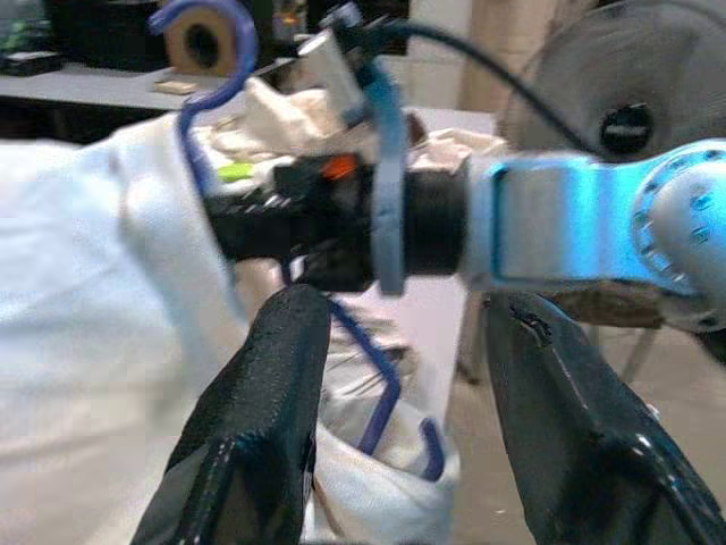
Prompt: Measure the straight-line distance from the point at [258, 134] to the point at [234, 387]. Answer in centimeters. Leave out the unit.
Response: 73.0

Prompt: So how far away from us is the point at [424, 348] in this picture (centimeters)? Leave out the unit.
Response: 42.5

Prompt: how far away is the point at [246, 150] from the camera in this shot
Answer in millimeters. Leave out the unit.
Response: 728

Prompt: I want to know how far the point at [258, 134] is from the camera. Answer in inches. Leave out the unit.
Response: 28.9

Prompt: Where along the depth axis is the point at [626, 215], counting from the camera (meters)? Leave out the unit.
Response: 0.171

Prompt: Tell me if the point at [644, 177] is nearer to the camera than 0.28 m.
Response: Yes.

